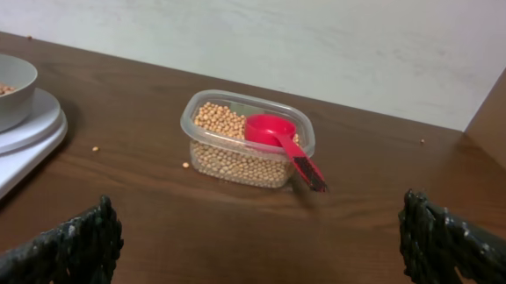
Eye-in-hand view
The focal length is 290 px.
Depth to the red scoop near (279, 135), please. Say it as you would aloud.
Answer: thirty-three centimetres
Sideways, where's the red scoop near (279, 135) compared to the fingertips? Say it as you would aloud.
Answer: three centimetres to the right
If we only count the gripper's forward direction, how far is the white scale near (12, 151) from the fingertips? Say it as you would aloud.
Answer: seventeen centimetres
